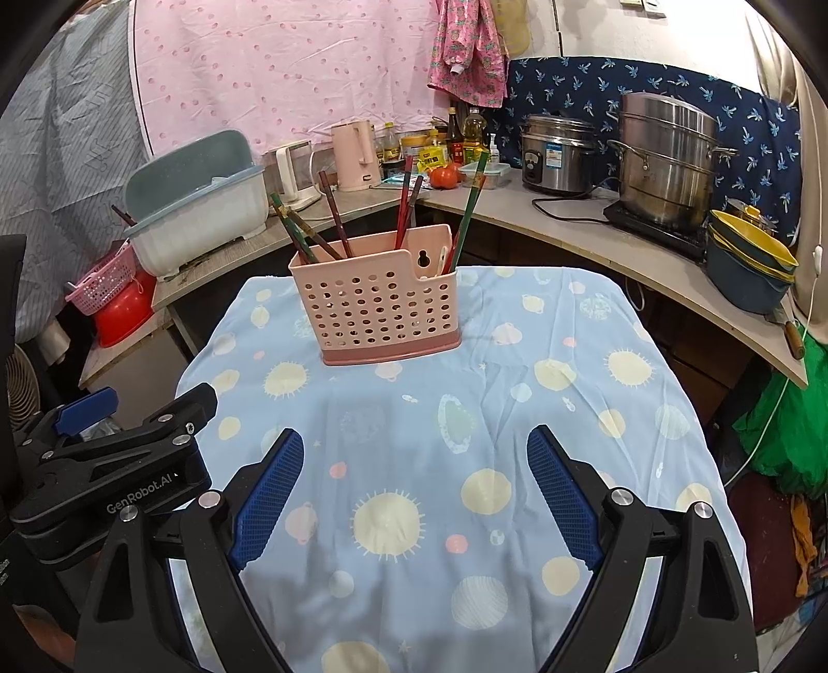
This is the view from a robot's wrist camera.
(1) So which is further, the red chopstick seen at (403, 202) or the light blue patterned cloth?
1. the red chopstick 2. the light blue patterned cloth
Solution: 1
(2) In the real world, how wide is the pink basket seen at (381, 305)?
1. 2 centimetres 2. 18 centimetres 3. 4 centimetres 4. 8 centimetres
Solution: 2
